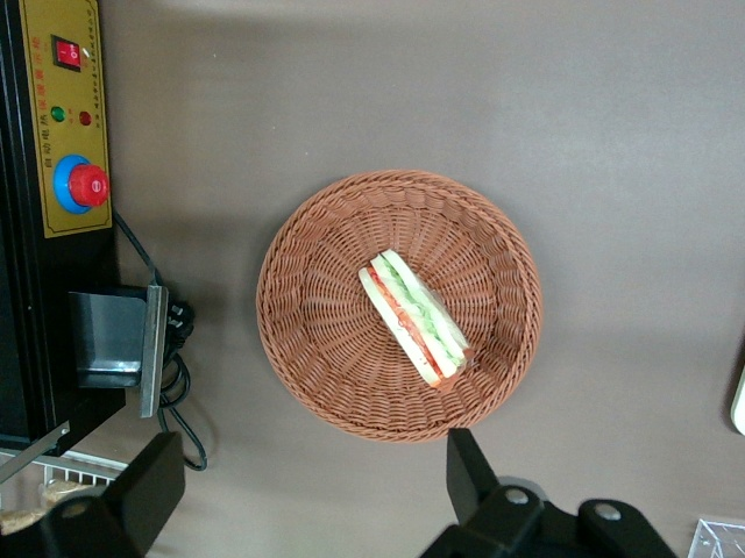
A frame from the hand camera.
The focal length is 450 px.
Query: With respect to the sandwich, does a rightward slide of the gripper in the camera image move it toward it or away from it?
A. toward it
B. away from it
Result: A. toward it
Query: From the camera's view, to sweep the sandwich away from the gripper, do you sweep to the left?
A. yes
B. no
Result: B. no
